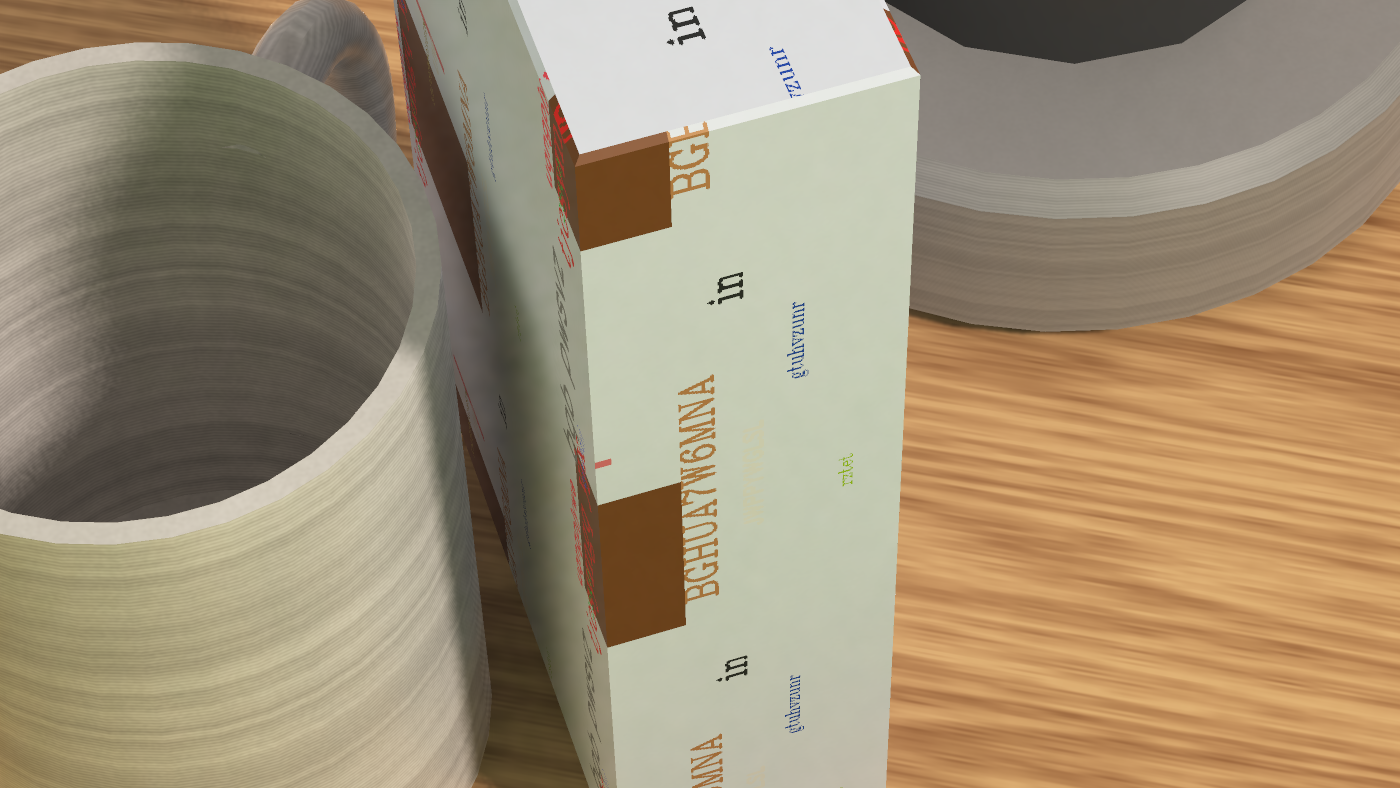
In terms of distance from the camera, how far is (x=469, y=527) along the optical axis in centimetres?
49.2

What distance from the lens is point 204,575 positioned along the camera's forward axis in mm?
436

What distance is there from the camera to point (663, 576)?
45.4 cm

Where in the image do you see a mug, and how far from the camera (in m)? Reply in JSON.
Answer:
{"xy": [199, 378], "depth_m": 0.524}

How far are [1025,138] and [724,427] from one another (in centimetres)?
12.5

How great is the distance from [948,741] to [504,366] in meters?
0.088

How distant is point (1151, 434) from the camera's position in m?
0.555

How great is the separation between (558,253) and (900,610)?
0.139 m

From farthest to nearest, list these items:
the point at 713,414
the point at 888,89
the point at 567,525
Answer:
the point at 567,525 > the point at 713,414 > the point at 888,89

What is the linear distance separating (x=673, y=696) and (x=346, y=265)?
7.1 centimetres

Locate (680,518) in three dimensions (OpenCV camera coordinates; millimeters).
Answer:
(-2, 15, 445)

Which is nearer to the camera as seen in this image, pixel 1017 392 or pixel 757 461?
pixel 757 461

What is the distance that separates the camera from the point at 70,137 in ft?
1.569

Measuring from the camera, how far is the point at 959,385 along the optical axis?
0.560m

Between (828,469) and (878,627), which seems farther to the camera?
(878,627)

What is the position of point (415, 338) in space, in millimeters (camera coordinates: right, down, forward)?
(-33, -7, 444)

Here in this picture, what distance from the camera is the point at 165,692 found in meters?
0.454

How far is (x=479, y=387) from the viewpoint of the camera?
51.9 cm
